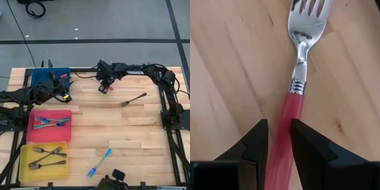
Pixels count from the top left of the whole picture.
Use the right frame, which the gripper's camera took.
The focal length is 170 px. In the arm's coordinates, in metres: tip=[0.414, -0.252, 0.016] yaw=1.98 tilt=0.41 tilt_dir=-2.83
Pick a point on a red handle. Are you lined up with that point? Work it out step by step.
Red handle: at (288, 107)
Going straight down, the gripper lands at: (280, 124)
Error right in the picture ≈ 0.005 m
Error up in the picture ≈ 0.011 m
Picture right, in the arm's axes = (cos(yaw), sin(yaw)) = (cos(1.98), sin(1.98)) = (-0.398, 0.917)
Picture up, in the arm's axes = (-sin(yaw), cos(yaw)) = (-0.917, -0.398)
Move = error right · picture right + error up · picture up = 0.005 · (-0.398, 0.917) + 0.011 · (-0.917, -0.398) = (-0.012, 0.000) m
Goal = tip + move = (0.414, -0.252) + (-0.012, 0.000) = (0.402, -0.252) m
Distance to move = √((-0.012)² + 0.000²) = 0.012 m
Lined up (within 0.02 m)? 0.012 < 0.02, so yes
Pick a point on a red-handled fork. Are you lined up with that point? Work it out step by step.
Red-handled fork: at (299, 79)
Going straight down, the gripper lands at: (280, 124)
Error right in the picture ≈ 0.013 m
Error up in the picture ≈ 0.029 m
Picture right, in the arm's axes = (cos(yaw), sin(yaw)) = (cos(1.98), sin(1.98)) = (-0.398, 0.917)
Picture up, in the arm's axes = (-sin(yaw), cos(yaw)) = (-0.917, -0.398)
Move = error right · picture right + error up · picture up = 0.013 · (-0.398, 0.917) + 0.029 · (-0.917, -0.398) = (-0.032, 0.000) m
Goal = tip + move = (0.414, -0.252) + (-0.032, 0.000) = (0.382, -0.252) m
Distance to move = √((-0.032)² + 0.000²) = 0.032 m
Lined up (within 0.02 m)? 0.032 ≥ 0.02, so no
